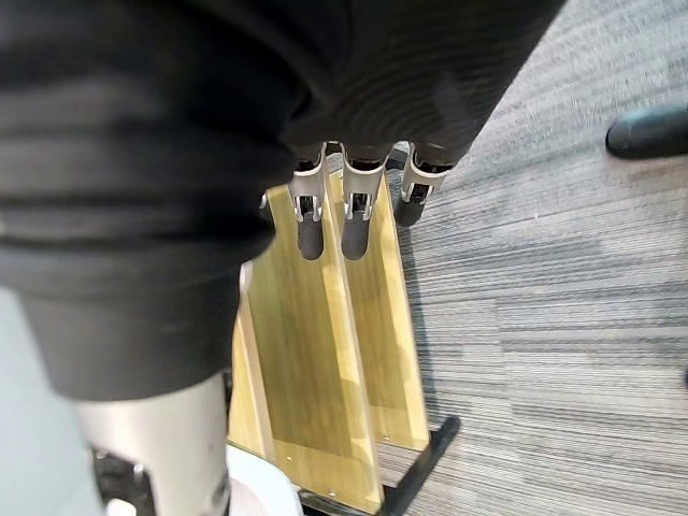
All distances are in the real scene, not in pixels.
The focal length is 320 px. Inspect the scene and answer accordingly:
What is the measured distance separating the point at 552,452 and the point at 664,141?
0.506m

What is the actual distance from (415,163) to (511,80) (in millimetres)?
57

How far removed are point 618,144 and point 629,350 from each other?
0.298m

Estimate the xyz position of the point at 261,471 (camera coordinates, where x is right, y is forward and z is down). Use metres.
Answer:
(-0.071, 0.316, 0.196)

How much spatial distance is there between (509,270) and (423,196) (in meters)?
0.493

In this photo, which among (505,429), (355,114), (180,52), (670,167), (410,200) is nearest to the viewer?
(180,52)

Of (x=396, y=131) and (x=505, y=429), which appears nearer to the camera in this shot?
(x=396, y=131)

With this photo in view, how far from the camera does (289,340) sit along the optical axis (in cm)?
49.9

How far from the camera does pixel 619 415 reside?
49.3 centimetres

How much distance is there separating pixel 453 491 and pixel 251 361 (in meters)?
0.617

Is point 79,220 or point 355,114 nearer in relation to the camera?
point 79,220

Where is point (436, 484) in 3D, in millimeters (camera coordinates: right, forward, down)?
(223, 709, 469)

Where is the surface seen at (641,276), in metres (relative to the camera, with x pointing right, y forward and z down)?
(0.436, 0.458, 0.010)

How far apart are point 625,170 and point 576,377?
0.323 meters

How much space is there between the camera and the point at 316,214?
0.151 meters

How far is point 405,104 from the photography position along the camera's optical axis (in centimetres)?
6.8

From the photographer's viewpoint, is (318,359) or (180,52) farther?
(318,359)

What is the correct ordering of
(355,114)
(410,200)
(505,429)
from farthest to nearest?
(505,429) > (410,200) > (355,114)

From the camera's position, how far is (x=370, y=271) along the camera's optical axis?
2.020 ft

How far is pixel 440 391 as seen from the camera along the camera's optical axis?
2.220 feet

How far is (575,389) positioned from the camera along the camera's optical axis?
1.727ft

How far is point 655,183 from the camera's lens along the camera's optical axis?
1.433 feet

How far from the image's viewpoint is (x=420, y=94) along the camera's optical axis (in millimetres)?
65
